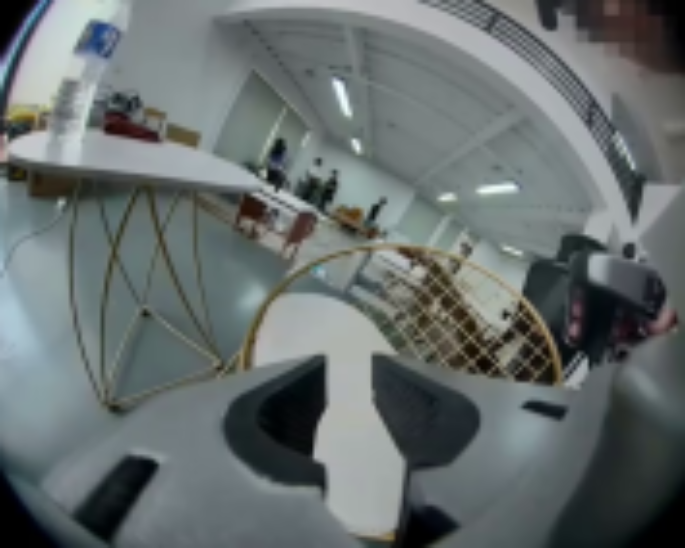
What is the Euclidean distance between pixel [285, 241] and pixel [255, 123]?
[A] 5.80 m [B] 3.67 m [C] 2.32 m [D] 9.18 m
[B] 3.67 m
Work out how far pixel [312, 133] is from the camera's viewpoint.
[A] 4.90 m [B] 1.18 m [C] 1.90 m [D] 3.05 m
[A] 4.90 m
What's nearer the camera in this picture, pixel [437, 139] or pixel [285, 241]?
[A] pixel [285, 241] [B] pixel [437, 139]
[A] pixel [285, 241]
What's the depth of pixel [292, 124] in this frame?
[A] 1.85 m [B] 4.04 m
[B] 4.04 m
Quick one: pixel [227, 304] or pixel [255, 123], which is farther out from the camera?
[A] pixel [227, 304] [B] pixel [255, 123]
[B] pixel [255, 123]
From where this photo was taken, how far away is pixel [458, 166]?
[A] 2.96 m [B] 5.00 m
[A] 2.96 m
